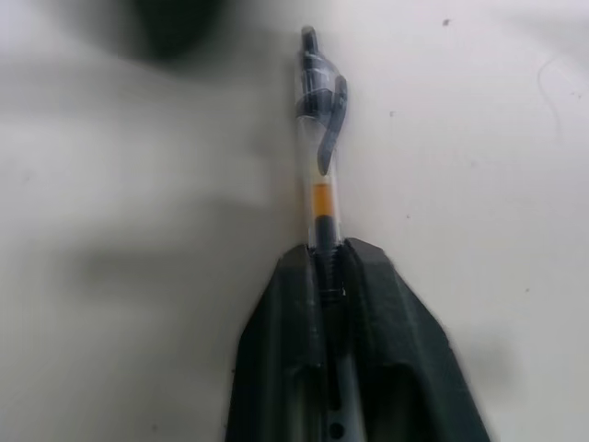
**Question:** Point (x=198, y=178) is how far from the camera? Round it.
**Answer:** 11 centimetres

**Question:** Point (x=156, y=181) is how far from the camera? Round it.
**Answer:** 11 centimetres

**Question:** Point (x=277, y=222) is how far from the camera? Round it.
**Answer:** 10 centimetres

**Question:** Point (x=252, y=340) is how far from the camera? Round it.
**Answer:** 7 centimetres

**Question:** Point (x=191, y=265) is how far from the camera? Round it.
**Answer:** 10 centimetres

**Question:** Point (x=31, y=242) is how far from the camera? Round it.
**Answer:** 10 centimetres

